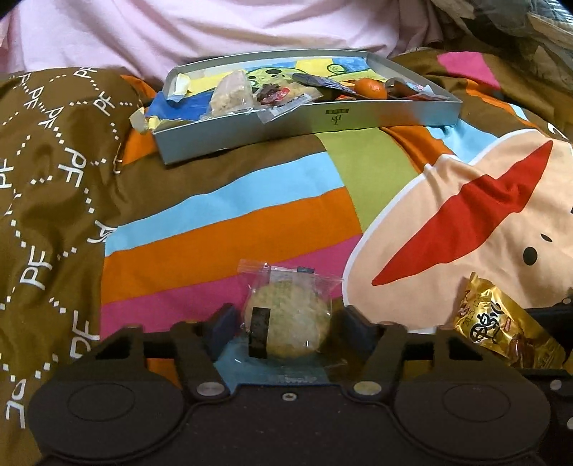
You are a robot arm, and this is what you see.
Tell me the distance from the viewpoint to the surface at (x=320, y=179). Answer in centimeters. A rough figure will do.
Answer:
about 20 centimeters
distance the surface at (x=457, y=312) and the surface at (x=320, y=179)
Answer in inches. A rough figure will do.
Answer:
about 6 inches
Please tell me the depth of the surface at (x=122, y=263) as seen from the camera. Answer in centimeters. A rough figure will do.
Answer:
about 17 centimeters
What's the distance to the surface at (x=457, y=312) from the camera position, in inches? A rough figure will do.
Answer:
about 6 inches
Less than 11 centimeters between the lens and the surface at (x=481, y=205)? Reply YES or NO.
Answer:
NO
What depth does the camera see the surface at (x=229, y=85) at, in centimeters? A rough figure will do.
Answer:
about 22 centimeters
